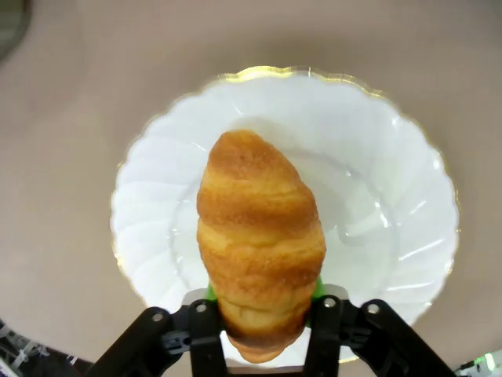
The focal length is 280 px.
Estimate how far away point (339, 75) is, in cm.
12.3
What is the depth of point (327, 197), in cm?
14.3
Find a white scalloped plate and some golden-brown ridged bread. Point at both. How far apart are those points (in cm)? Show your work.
White scalloped plate: at (375, 176), depth ≈ 13.1 cm
Golden-brown ridged bread: at (260, 237), depth ≈ 9.6 cm
Gap across the image ≈ 6.3 cm
Depth gap = 13.1 - 9.6 = 3.5 cm
Total distance = √(gap across the image² + depth gap²) = √(6.3² + 3.5²) = 7.2 cm
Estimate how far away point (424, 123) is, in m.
0.126
